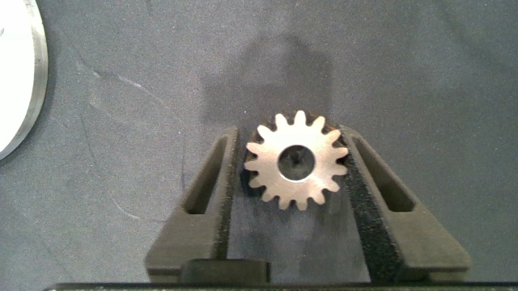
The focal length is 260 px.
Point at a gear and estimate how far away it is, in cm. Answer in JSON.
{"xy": [294, 137], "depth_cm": 10.0}
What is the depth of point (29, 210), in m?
0.14
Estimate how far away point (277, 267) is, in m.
0.15
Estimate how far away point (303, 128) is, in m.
0.10
